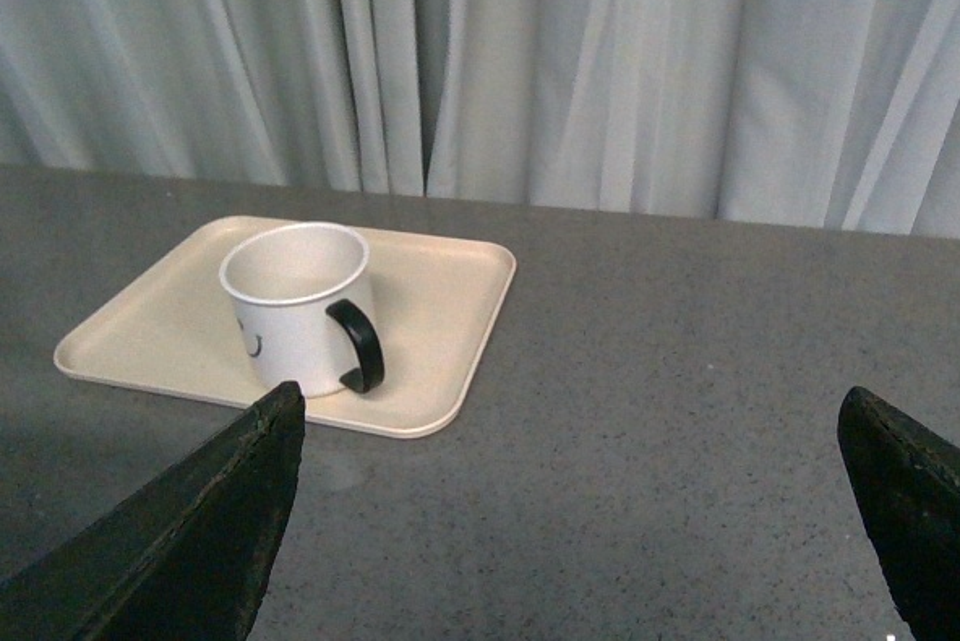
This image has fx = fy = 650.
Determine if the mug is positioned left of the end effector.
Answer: yep
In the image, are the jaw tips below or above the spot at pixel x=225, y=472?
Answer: above
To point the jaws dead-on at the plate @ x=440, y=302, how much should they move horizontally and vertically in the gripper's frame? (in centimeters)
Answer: left: 7.3 cm and down: 22.2 cm
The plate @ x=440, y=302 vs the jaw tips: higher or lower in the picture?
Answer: higher
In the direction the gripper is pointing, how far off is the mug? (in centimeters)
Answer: 23.9 cm
